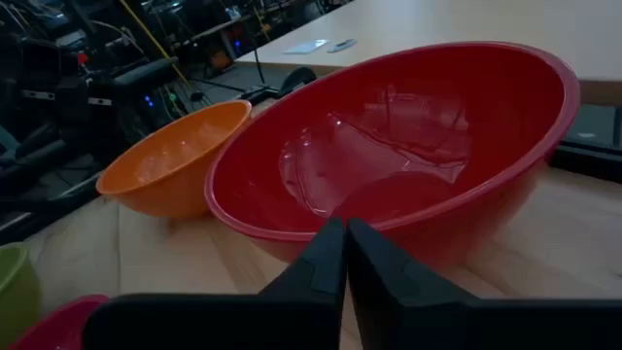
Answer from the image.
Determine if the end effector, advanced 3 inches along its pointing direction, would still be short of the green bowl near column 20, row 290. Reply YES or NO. YES
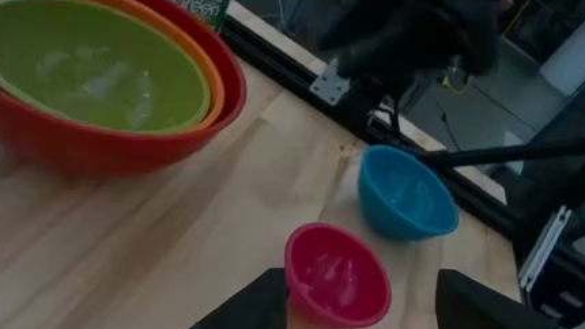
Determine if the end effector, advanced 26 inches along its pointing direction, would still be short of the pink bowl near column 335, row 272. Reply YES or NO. NO
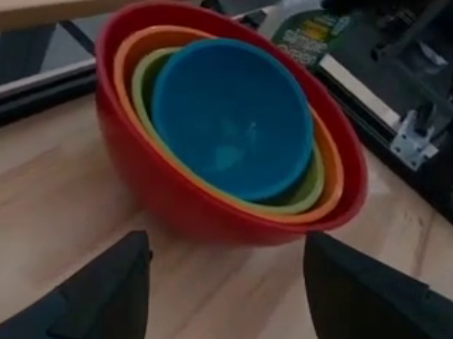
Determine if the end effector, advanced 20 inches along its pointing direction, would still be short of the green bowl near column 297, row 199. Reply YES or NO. NO
